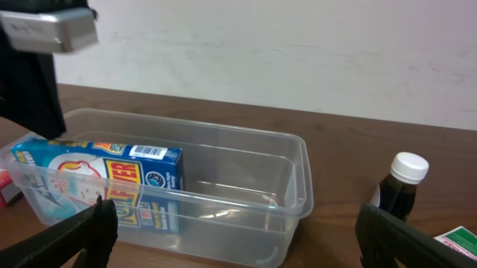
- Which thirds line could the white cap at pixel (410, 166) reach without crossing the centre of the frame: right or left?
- Right.
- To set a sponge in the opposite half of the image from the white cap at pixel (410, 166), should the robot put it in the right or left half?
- Left.
